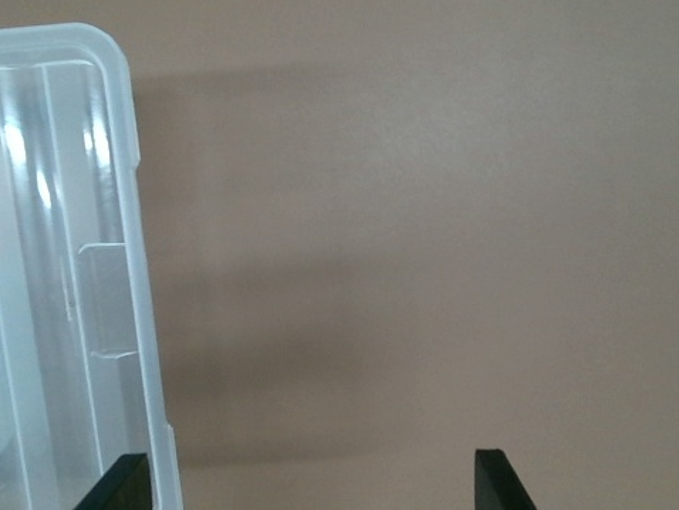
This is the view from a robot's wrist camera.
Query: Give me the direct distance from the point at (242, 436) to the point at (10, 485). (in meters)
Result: approx 0.231 m
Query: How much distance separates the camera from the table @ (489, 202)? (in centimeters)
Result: It's 56.7 cm away.
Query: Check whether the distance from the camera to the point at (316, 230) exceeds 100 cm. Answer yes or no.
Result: No.
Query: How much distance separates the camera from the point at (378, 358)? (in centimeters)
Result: Its depth is about 59.1 cm.
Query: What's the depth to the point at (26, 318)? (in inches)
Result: That's 16.4 in.
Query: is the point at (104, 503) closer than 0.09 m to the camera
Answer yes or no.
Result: No.
